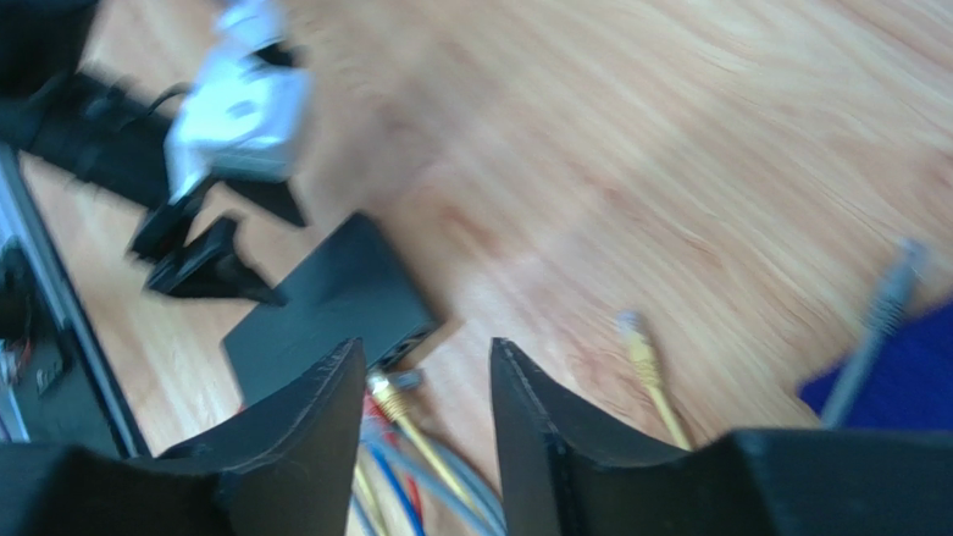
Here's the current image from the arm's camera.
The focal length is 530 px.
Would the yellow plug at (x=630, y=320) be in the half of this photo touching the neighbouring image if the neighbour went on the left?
no
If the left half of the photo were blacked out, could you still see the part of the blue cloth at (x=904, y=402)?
yes
